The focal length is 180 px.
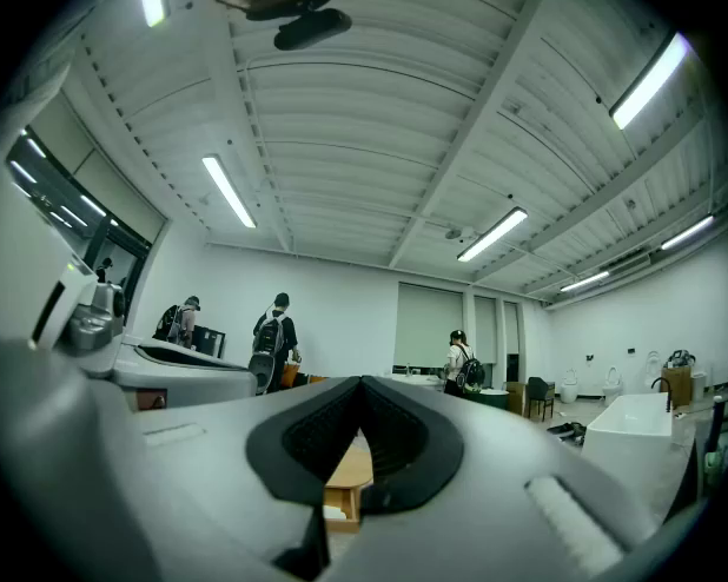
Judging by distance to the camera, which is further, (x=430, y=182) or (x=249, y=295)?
(x=249, y=295)

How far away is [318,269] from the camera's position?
320.6 centimetres

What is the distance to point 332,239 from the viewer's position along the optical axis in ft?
9.61

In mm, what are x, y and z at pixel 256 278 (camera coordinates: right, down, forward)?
(-1998, -228, 2991)

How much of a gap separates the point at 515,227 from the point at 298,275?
11.522 feet

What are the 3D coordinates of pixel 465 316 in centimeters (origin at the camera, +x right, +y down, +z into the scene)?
(208.0, 51.9, 333.9)

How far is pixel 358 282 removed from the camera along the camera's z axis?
322.4 cm

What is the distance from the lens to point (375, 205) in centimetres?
199.8

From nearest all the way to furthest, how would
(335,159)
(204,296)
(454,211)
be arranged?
1. (335,159)
2. (454,211)
3. (204,296)

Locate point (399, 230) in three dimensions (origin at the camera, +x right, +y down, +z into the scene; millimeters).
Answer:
(522, -880, 2477)

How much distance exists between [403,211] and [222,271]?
344.0cm

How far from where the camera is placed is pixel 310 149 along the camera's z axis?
1395 millimetres

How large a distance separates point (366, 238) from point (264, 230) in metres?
1.83

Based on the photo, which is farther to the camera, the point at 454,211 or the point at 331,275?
the point at 331,275

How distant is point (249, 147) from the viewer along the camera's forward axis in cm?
123.6

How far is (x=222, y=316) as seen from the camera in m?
2.70

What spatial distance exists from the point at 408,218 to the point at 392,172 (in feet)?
2.38

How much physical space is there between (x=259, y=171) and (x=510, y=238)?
11.088ft

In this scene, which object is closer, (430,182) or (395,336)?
(430,182)

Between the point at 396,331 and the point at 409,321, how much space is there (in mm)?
358

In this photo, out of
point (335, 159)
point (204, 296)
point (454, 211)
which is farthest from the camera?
point (204, 296)

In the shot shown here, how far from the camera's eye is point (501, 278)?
321.8 cm

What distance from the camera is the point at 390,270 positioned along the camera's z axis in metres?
3.38
